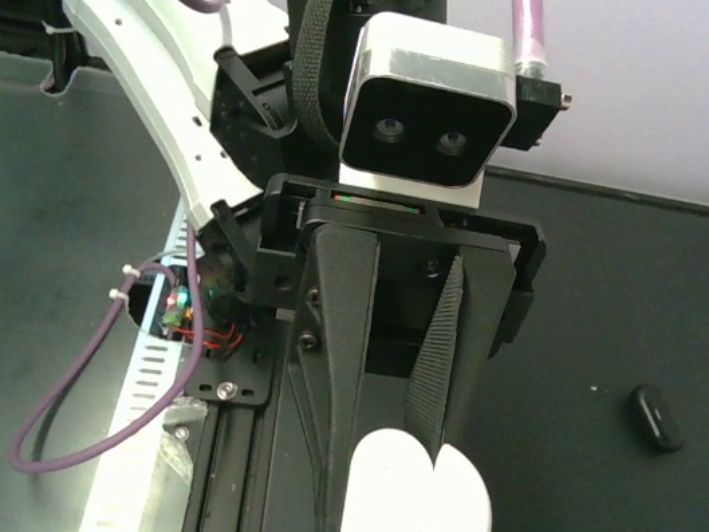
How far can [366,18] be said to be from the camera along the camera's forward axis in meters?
0.219

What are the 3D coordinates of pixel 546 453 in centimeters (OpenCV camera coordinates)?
(17.6, 17.1, 52.3)

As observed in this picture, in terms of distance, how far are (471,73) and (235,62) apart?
188 millimetres

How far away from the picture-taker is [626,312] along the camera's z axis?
2.086 ft

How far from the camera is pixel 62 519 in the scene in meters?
0.424

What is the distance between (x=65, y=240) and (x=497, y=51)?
50.8 cm

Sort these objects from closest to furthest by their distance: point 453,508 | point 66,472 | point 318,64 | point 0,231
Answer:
1. point 453,508
2. point 318,64
3. point 66,472
4. point 0,231

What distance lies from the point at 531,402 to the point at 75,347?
41.2 cm

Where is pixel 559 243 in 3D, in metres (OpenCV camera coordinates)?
(0.244, -0.027, 0.679)

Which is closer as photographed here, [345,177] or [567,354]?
[345,177]

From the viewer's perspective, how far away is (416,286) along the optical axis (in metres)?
0.201

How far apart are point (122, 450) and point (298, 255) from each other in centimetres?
33.8

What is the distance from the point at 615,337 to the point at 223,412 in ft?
1.356

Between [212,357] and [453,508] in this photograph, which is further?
[212,357]

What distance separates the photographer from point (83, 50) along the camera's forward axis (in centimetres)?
68.6

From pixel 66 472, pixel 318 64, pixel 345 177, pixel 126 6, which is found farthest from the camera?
pixel 66 472

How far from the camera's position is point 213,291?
0.457 metres

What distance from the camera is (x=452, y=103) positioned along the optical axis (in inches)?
5.98

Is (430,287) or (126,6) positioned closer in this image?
(430,287)

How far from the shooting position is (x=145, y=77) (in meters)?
0.412

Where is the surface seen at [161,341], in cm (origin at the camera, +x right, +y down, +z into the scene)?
(-16.8, 6.6, 51.6)

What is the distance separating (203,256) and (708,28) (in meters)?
0.590

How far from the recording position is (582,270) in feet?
2.167
